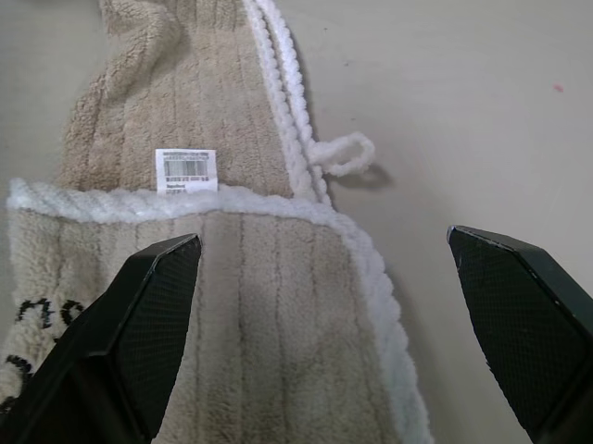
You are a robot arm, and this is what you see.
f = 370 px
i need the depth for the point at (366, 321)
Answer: roughly 12.5 centimetres
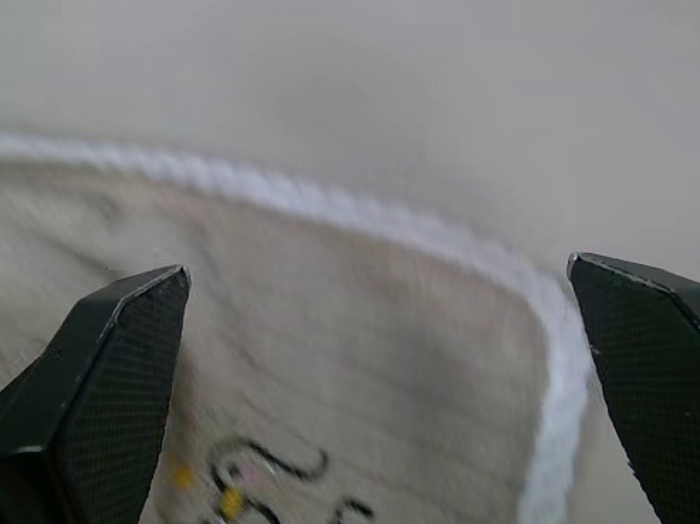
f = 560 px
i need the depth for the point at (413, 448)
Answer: roughly 15.3 centimetres
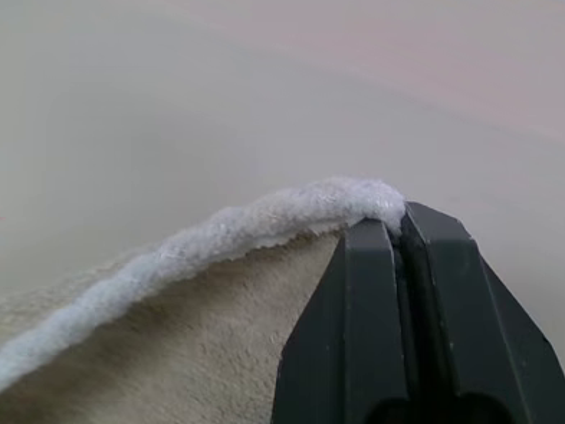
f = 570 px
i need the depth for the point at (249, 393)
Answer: roughly 11.4 centimetres
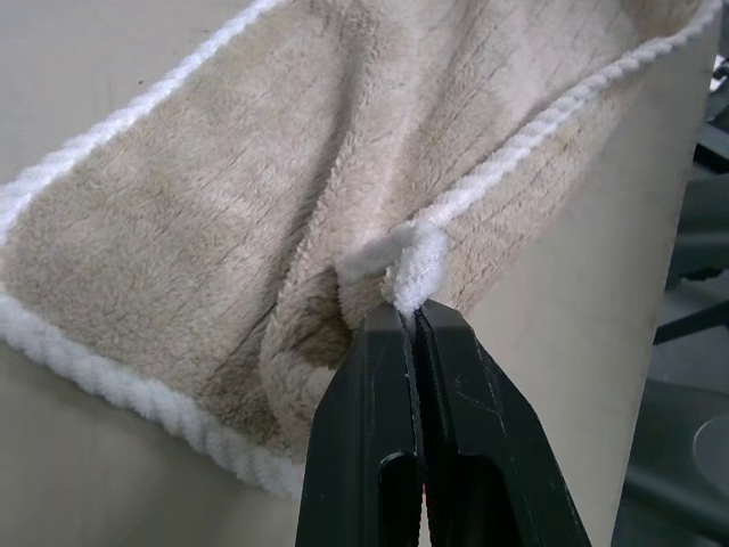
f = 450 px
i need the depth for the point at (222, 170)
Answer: roughly 15.6 centimetres
